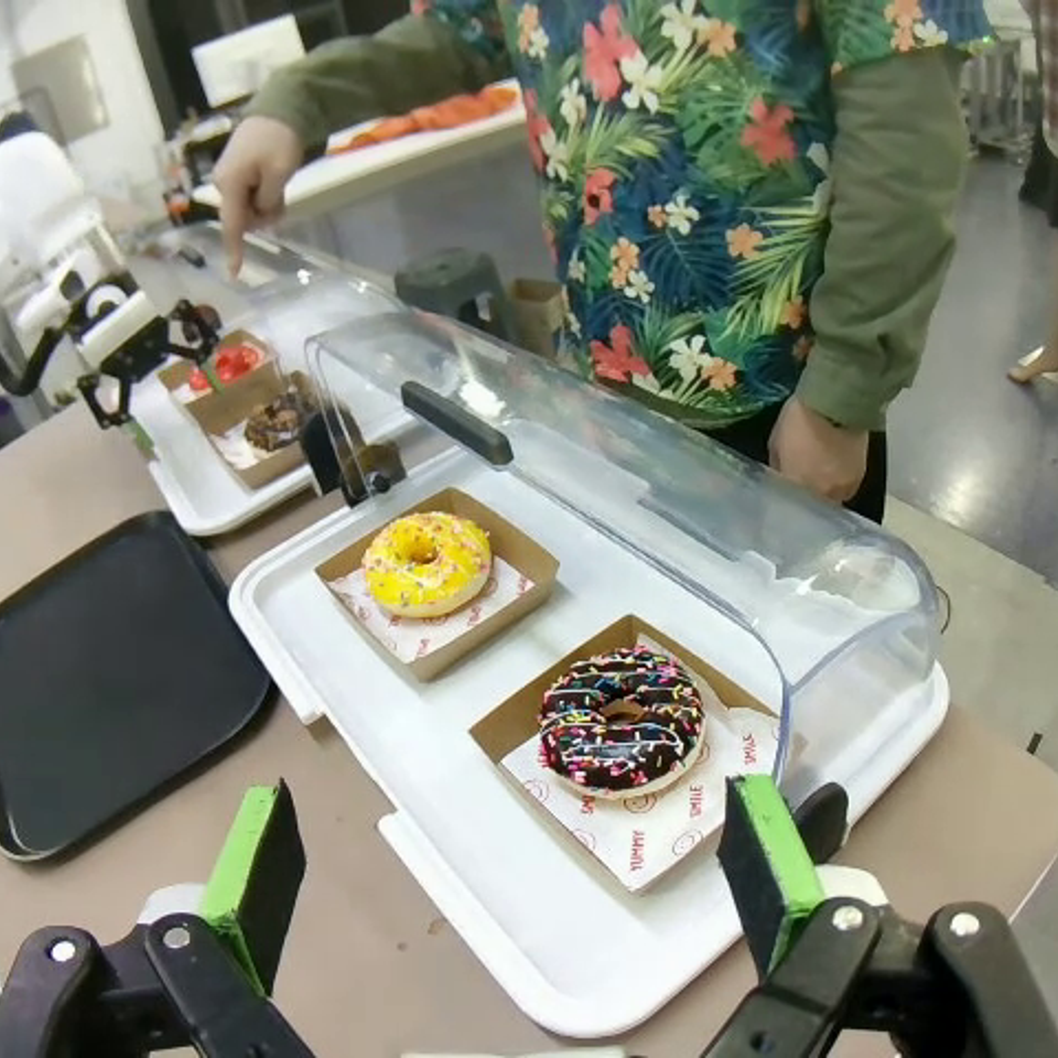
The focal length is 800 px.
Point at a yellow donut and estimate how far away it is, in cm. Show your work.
Pixel: (430, 560)
Opposite edges: (364, 565), (490, 565)
Size in pixels = 490 - 364 = 126 px
Real size ~ 9.3 cm
Depth = focal length * real size / size in pixels = 800 * 9.3 / 126 = 59.0 cm
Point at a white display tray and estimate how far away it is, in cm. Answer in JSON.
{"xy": [591, 957], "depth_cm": 36.8}
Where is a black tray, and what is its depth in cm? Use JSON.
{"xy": [115, 673], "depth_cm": 57.5}
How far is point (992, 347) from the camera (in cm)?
232.9
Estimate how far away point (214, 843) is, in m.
0.45
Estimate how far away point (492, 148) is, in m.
1.89
